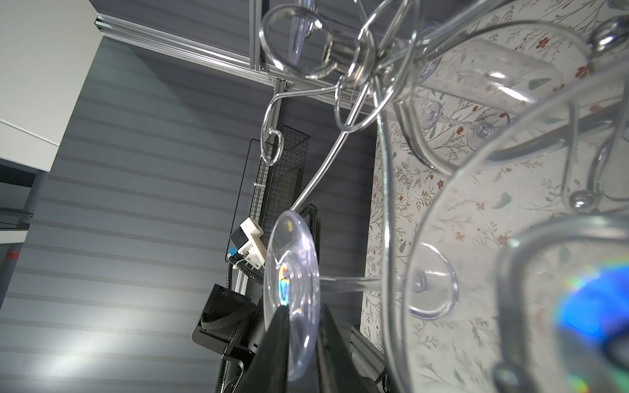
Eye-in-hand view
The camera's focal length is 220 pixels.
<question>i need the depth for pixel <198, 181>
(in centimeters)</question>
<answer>68.1 centimetres</answer>
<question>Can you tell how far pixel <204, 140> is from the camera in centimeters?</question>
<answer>70.4 centimetres</answer>
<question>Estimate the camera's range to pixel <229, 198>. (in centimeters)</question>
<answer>69.3 centimetres</answer>
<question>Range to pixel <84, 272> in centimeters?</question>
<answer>58.6 centimetres</answer>
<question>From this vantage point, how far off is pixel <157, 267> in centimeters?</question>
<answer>62.3 centimetres</answer>
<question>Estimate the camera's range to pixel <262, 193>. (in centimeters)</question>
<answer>69.5 centimetres</answer>
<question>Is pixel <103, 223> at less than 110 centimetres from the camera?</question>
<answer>yes</answer>
